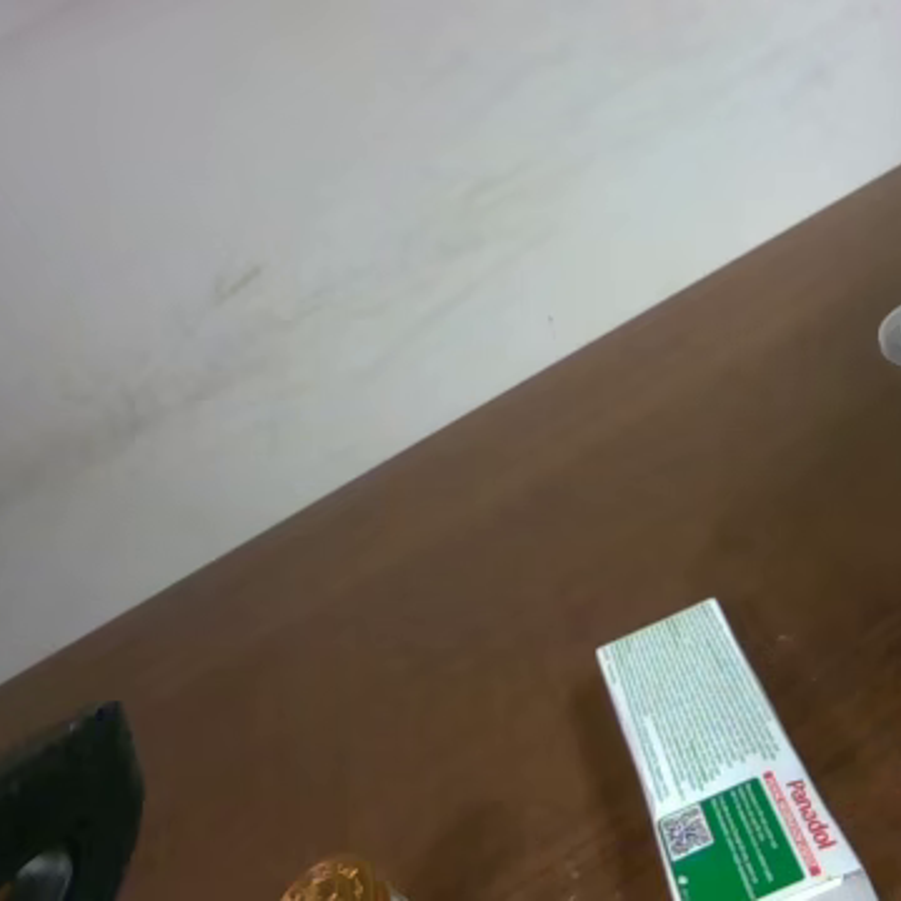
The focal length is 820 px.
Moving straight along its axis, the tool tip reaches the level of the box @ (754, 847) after eighty-four millimetres.
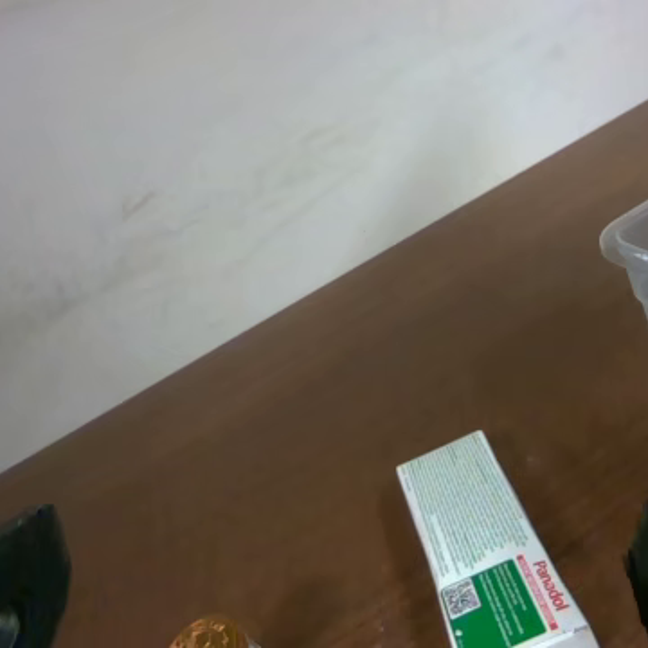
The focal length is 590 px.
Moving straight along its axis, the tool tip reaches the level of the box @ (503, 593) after ninety-one millimetres.
